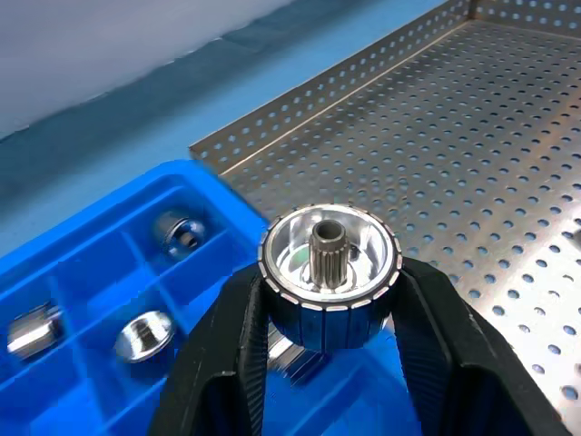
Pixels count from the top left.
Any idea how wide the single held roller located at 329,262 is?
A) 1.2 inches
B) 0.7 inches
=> A)
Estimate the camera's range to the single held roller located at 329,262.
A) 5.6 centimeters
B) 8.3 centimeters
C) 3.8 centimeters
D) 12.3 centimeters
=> B)
